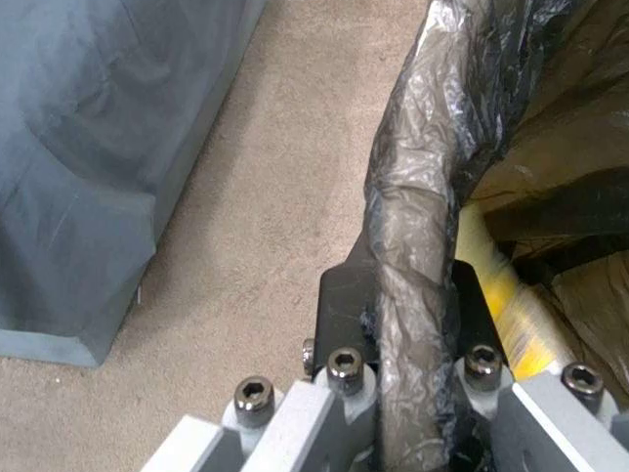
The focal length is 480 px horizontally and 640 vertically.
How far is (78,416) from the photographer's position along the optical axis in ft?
2.18

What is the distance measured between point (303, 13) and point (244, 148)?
343 millimetres

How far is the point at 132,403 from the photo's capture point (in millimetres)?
660

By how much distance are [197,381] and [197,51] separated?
0.39 meters

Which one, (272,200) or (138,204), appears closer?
(138,204)

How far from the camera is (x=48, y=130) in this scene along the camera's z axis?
517 millimetres

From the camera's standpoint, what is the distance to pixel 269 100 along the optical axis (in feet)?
3.08

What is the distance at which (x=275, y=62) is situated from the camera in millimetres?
1001

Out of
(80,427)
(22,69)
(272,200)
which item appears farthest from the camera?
(272,200)

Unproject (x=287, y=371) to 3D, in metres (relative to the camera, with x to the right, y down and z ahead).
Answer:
(-0.033, 0.132, 0.634)

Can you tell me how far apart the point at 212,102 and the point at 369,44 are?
33.6 cm

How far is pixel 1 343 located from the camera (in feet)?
2.29

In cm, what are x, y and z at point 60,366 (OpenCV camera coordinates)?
(-35.7, 13.8, 70.9)

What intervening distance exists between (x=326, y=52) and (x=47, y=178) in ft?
2.00

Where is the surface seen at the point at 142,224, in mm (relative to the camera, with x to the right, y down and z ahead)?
(-209, -11, 606)

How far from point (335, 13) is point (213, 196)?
45.2 centimetres

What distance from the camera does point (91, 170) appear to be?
55.9 centimetres

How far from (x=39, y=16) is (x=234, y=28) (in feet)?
1.18

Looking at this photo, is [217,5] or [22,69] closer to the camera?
[22,69]

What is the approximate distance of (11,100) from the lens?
513 mm

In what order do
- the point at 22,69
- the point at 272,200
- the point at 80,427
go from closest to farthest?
the point at 22,69
the point at 80,427
the point at 272,200

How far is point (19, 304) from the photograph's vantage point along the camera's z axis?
53.1cm

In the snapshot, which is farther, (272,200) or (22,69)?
(272,200)
